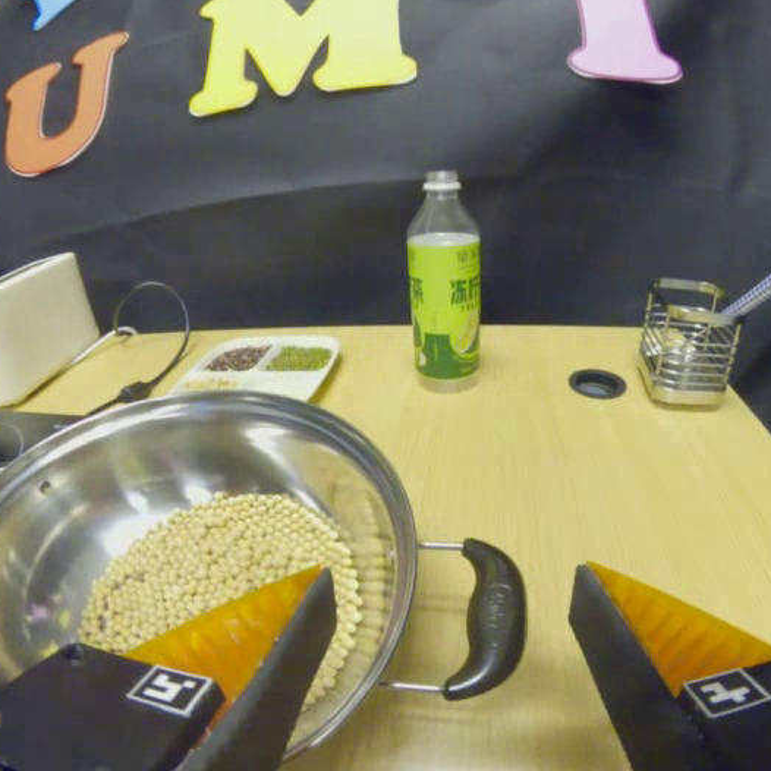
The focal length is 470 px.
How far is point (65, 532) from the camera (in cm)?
21.5
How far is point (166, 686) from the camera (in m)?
0.063
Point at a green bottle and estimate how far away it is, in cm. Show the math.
Pixel: (443, 283)
Opposite edges: (408, 277), (481, 277)
Size in the image = 481 − 408 = 73 px
Physical size ≈ 6.2 cm
Distance = focal length × physical size / size in the image = 470 × 6.2 / 73 = 39.9 cm
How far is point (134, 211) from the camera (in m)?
0.593
